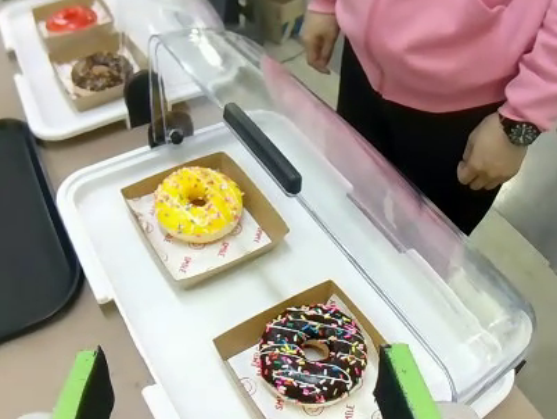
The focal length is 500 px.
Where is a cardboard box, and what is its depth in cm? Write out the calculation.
Position in the image: (211, 258)
Endpoints: (146, 242), (260, 191)
Apparent size = sqrt((260 - 146)**2 + (242 - 191)**2) = 125 px
True size ~ 13.4 cm
Distance = focal length * true size / apparent size = 500 * 13.4 / 125 = 53.6 cm
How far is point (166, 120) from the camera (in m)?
0.566
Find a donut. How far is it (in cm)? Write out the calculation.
Position in the image: (319, 328)
Endpoints: (261, 358), (366, 351)
Apparent size = sqrt((366 - 261)**2 + (358 - 351)**2) = 105 px
True size ~ 9.0 cm
Distance = focal length * true size / apparent size = 500 * 9.0 / 105 = 42.9 cm
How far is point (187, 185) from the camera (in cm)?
53.1
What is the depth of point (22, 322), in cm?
44.3
